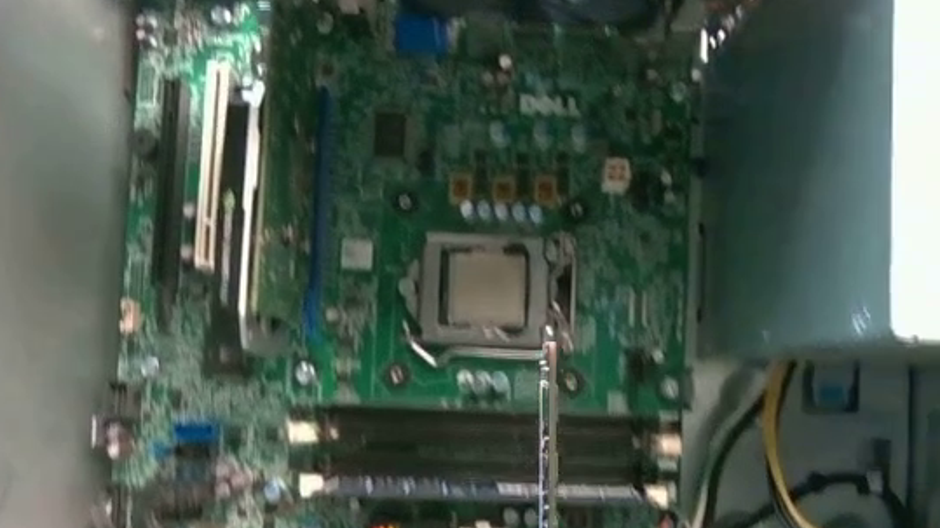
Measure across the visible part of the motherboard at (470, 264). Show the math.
Real span ≈ 24.5 cm
Endpoints: (125, 239), (689, 280)
Span in pixels = √((689 − 125)² + (280 − 239)²) = 565 px
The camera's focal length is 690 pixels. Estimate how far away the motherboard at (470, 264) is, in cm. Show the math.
Depth = focal length × real span ÷ span in pixels = 690 × 24.5 ÷ 565 = 29.9 cm
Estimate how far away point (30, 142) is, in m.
0.242
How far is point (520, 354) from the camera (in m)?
0.297
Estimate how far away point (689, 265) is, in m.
0.310
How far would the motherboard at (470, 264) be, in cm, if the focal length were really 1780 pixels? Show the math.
Depth = focal length × real span ÷ span in pixels = 1780 × 24.5 ÷ 565 = 77.2 cm
